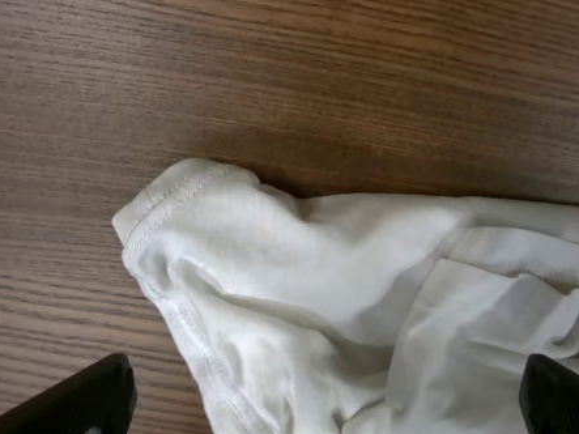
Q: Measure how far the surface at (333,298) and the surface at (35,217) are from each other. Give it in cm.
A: About 13.5 centimeters apart.
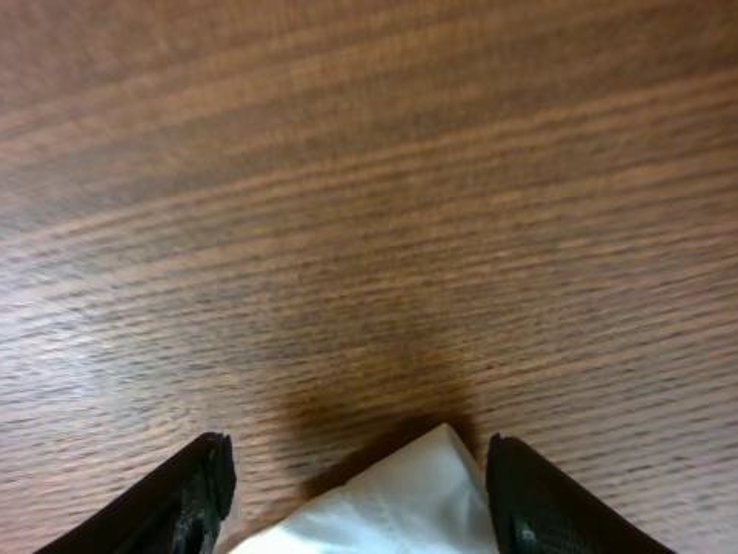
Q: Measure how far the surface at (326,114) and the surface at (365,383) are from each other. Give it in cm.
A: About 5.7 centimeters apart.
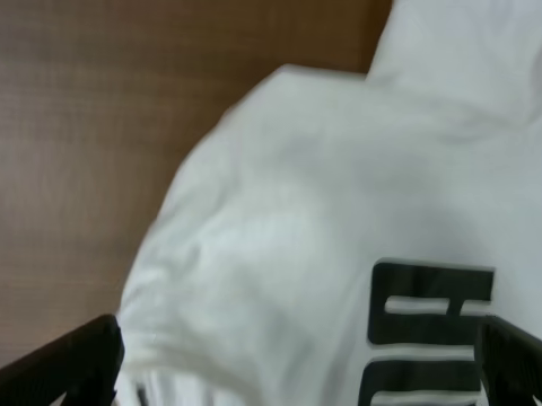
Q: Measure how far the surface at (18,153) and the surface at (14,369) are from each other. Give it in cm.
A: About 14.5 centimeters apart.
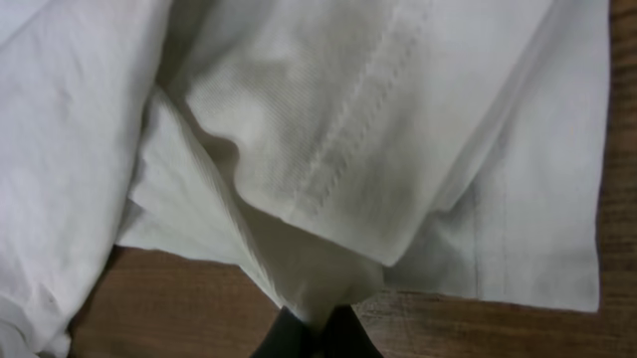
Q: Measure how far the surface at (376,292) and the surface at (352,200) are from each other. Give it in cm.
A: About 4.7 centimeters apart.
